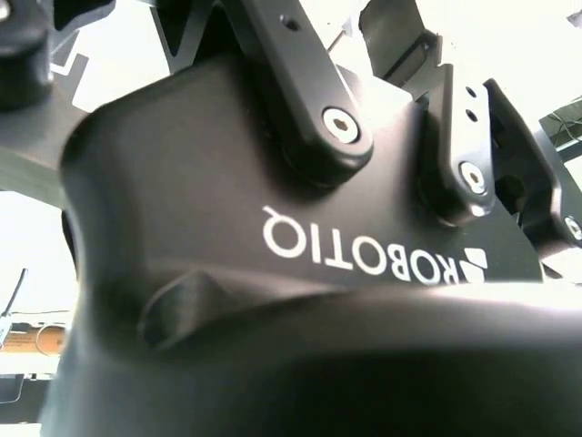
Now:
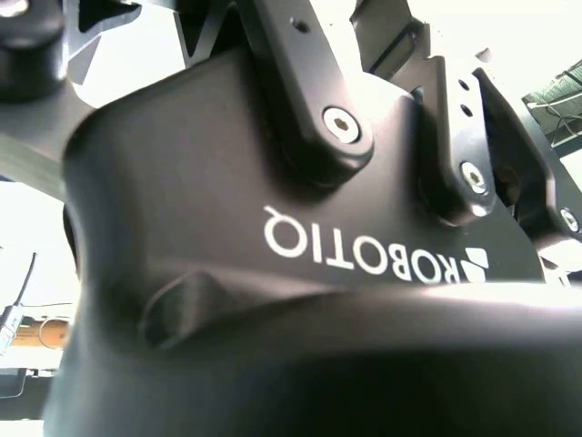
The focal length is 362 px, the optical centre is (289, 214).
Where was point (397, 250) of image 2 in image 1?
moved
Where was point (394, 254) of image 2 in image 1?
moved
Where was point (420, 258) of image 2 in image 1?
moved
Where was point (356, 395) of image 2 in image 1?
on the gripper
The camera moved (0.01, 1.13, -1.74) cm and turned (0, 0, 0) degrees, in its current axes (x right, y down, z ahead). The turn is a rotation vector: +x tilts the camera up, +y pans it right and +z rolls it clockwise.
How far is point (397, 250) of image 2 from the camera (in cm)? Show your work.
Match in image 1: it moved, so can't triangulate
Depth ≈ 8.0 cm
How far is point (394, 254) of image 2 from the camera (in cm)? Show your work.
Match in image 1: it moved, so can't triangulate
Depth ≈ 7.9 cm
